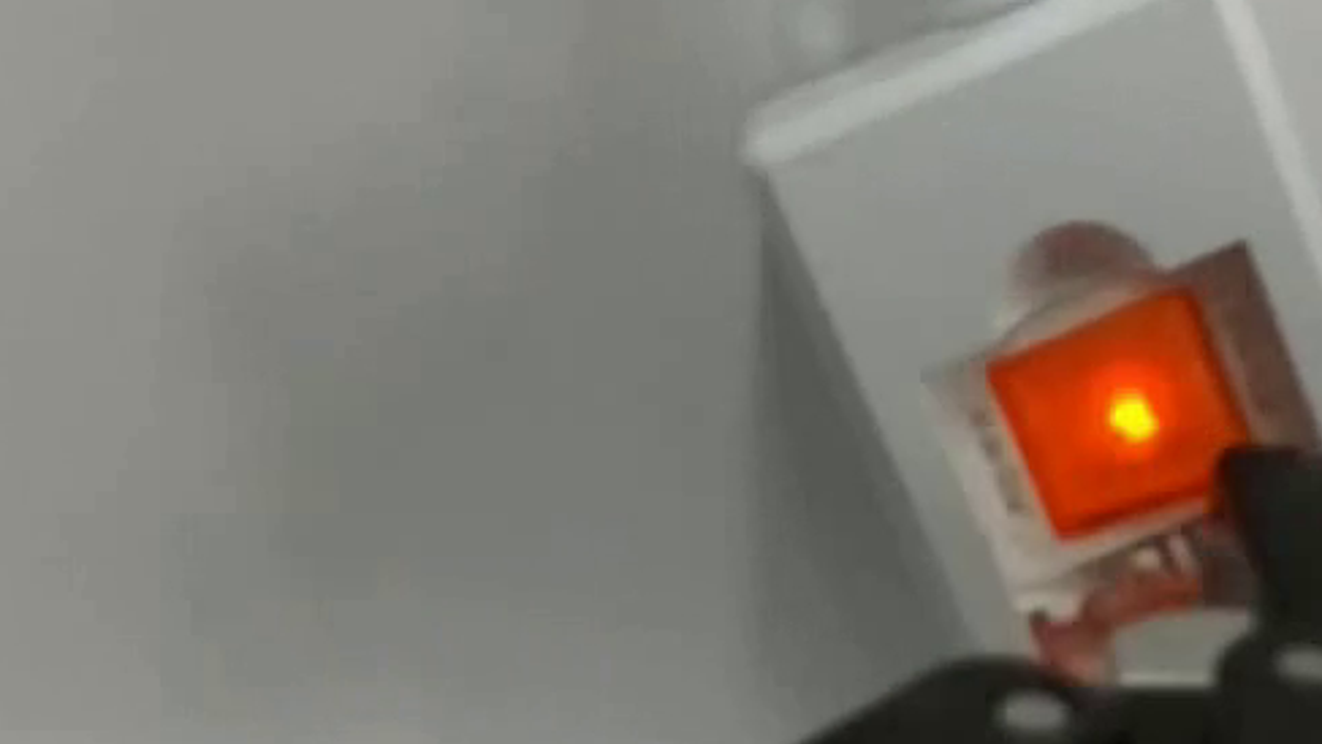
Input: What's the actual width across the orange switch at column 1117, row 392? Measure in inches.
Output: 0.8in
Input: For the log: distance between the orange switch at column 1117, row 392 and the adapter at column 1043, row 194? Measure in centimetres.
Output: 2.1cm
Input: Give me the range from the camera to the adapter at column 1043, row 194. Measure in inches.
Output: 7.5in
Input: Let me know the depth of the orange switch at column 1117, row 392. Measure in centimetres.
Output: 19.4cm
